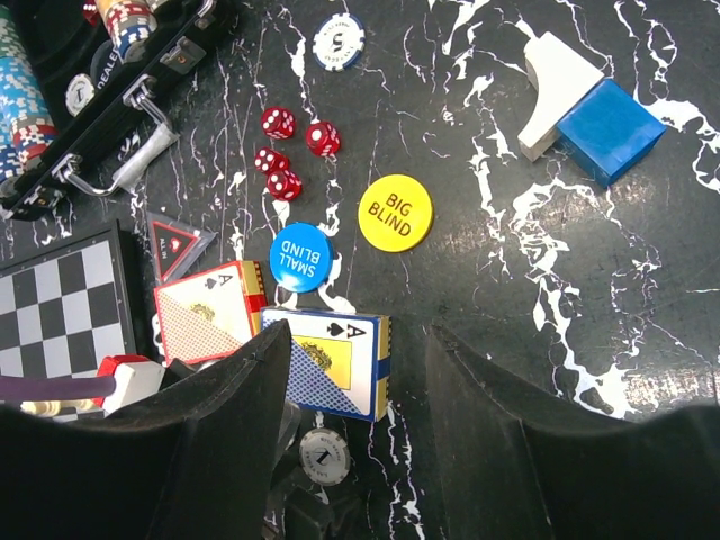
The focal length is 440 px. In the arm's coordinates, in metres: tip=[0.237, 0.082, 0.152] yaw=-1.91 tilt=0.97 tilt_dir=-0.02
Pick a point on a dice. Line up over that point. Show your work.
Dice: at (284, 182)
Where the gripper would land: (452, 313)
Error right in the image ≈ -0.113 m
Error up in the image ≈ 0.088 m
Image right, in the arm's axes = (cos(yaw), sin(yaw)) = (cos(-1.91), sin(-1.91)) = (-0.333, -0.943)
Image up, in the arm's axes = (-sin(yaw), cos(yaw)) = (0.943, -0.333)
Move = error right × image right + error up × image up = -0.113 × (-0.333, -0.943) + 0.088 × (0.943, -0.333) = (0.121, 0.077) m
New position = tip + move = (0.237, 0.082) + (0.121, 0.077) = (0.358, 0.159) m
Length of the move = √(0.121² + 0.077²) = 0.143 m
Lined up before the move (within 0.02 m)? 0.143 ≥ 0.02, so no
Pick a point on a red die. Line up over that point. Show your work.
Red die: at (278, 120)
Where the gripper would land: (452, 313)
Error right in the image ≈ -0.117 m
Error up in the image ≈ 0.134 m
Image right, in the arm's axes = (cos(yaw), sin(yaw)) = (cos(-1.91), sin(-1.91)) = (-0.333, -0.943)
Image up, in the arm's axes = (-sin(yaw), cos(yaw)) = (0.943, -0.333)
Move = error right × image right + error up × image up = -0.117 × (-0.333, -0.943) + 0.134 × (0.943, -0.333) = (0.165, 0.066) m
New position = tip + move = (0.237, 0.082) + (0.165, 0.066) = (0.402, 0.148) m
Length of the move = √(0.165² + 0.066²) = 0.178 m
Lined up before the move (within 0.02 m)? 0.178 ≥ 0.02, so no
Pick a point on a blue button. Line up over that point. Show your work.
Blue button: at (300, 252)
Where the gripper would land: (452, 313)
Error right in the image ≈ -0.107 m
Error up in the image ≈ 0.041 m
Image right, in the arm's axes = (cos(yaw), sin(yaw)) = (cos(-1.91), sin(-1.91)) = (-0.333, -0.943)
Image up, in the arm's axes = (-sin(yaw), cos(yaw)) = (0.943, -0.333)
Move = error right × image right + error up × image up = -0.107 × (-0.333, -0.943) + 0.041 × (0.943, -0.333) = (0.074, 0.087) m
New position = tip + move = (0.237, 0.082) + (0.074, 0.087) = (0.311, 0.169) m
Length of the move = √(0.074² + 0.087²) = 0.114 m
Lined up before the move (within 0.02 m)? 0.114 ≥ 0.02, so no
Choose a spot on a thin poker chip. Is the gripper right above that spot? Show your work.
Thin poker chip: at (339, 45)
Where the gripper would land: (452, 313)
Error right in the image ≈ -0.076 m
Error up in the image ≈ 0.185 m
Image right, in the arm's axes = (cos(yaw), sin(yaw)) = (cos(-1.91), sin(-1.91)) = (-0.333, -0.943)
Image up, in the arm's axes = (-sin(yaw), cos(yaw)) = (0.943, -0.333)
Move = error right × image right + error up × image up = -0.076 × (-0.333, -0.943) + 0.185 × (0.943, -0.333) = (0.200, 0.010) m
New position = tip + move = (0.237, 0.082) + (0.200, 0.010) = (0.437, 0.092) m
Length of the move = √(0.200² + 0.010²) = 0.200 m
Lined up (within 0.02 m)? 0.200 ≥ 0.02, so no
